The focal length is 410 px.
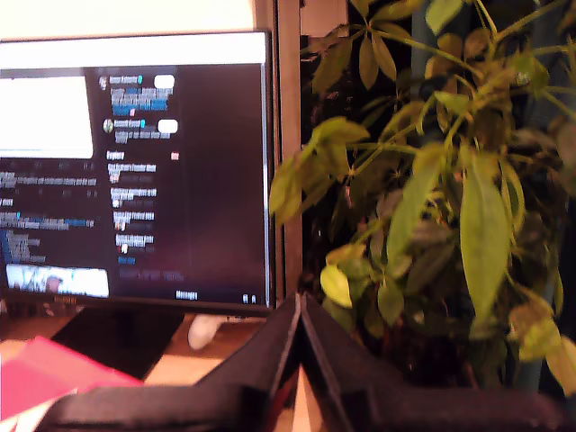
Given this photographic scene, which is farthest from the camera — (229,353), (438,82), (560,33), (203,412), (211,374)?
(229,353)

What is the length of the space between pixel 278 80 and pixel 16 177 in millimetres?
341

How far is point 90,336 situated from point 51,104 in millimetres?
365

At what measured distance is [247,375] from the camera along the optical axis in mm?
81

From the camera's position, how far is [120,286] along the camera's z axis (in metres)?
0.523

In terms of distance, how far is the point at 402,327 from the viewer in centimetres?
53.1

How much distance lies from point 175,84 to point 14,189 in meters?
0.251

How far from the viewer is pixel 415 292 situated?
0.444 m

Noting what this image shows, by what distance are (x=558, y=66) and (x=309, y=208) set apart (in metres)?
0.324

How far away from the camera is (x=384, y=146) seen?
19.45 inches

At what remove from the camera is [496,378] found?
1.678ft

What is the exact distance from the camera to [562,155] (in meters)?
0.398

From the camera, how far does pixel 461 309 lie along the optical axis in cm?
50.3

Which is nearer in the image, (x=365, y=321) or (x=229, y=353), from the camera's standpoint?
(x=365, y=321)

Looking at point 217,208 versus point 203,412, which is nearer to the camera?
point 203,412

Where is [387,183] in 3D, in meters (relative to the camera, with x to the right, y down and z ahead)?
(0.133, -0.047, 0.578)

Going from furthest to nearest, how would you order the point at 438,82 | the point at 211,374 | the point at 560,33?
1. the point at 438,82
2. the point at 560,33
3. the point at 211,374

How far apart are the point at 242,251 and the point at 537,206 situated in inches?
13.38

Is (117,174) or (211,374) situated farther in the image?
(117,174)

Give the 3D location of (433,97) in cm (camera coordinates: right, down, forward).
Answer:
(15.3, -13.0, 45.0)

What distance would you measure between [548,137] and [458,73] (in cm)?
13.1

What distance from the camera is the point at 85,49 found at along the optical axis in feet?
1.475

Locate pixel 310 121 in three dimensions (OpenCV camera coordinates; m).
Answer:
(0.022, -0.126, 0.549)
